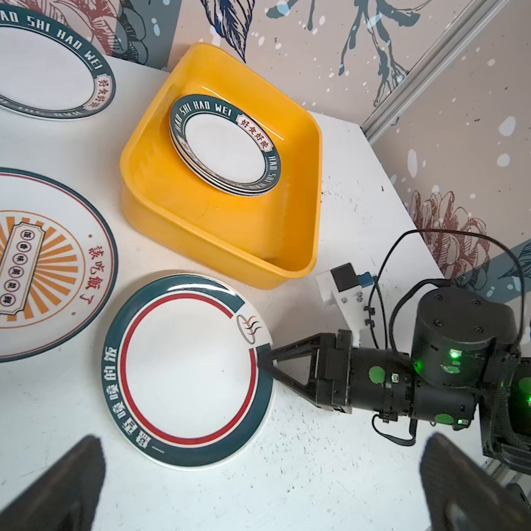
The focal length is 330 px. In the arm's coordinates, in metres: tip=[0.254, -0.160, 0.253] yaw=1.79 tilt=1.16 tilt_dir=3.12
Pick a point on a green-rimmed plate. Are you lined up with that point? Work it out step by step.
Green-rimmed plate: at (186, 387)
Where the gripper would land if it went straight down: (105, 498)
Offset right in the image ≈ 0.052 m
Offset up in the image ≈ 0.087 m
Image right, in the arm's axes = (cos(yaw), sin(yaw)) = (cos(1.79), sin(1.79)) = (-0.217, 0.976)
Image up, in the arm's axes = (-sin(yaw), cos(yaw)) = (-0.976, -0.217)
Move = offset right × image right + offset up × image up = 0.052 × (-0.217, 0.976) + 0.087 × (-0.976, -0.217) = (-0.096, 0.032) m
Target = tip + move = (0.254, -0.160) + (-0.096, 0.032) = (0.158, -0.128) m
Distance to move = √((-0.096)² + 0.032²) = 0.101 m
Lined up (within 0.02 m)? 0.101 ≥ 0.02, so no
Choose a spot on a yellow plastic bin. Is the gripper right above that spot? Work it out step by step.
Yellow plastic bin: at (251, 237)
Where the gripper would land if it went straight down: (105, 498)
Offset right in the image ≈ 0.120 m
Offset up in the image ≈ 0.291 m
Image right, in the arm's axes = (cos(yaw), sin(yaw)) = (cos(1.79), sin(1.79)) = (-0.217, 0.976)
Image up, in the arm's axes = (-sin(yaw), cos(yaw)) = (-0.976, -0.217)
Move = offset right × image right + offset up × image up = 0.120 × (-0.217, 0.976) + 0.291 × (-0.976, -0.217) = (-0.310, 0.054) m
Target = tip + move = (0.254, -0.160) + (-0.310, 0.054) = (-0.056, -0.106) m
Distance to move = √((-0.310)² + 0.054²) = 0.315 m
Lined up (within 0.02 m)? 0.315 ≥ 0.02, so no
